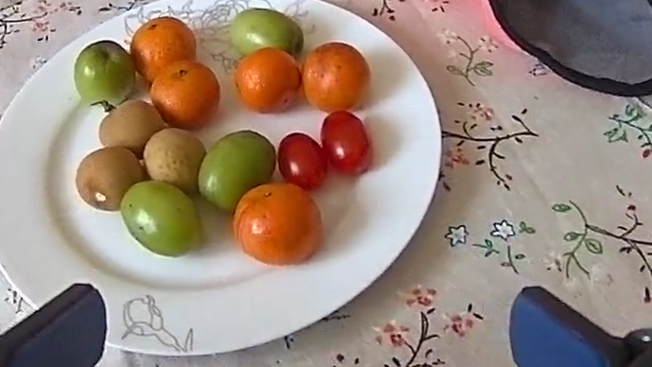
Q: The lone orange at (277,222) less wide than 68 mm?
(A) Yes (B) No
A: (A) Yes
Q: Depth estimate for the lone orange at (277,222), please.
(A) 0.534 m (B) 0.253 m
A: (B) 0.253 m
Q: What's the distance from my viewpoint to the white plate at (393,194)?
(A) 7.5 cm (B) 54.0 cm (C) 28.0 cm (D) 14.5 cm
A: (C) 28.0 cm
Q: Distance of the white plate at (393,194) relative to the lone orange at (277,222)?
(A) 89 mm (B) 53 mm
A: (B) 53 mm
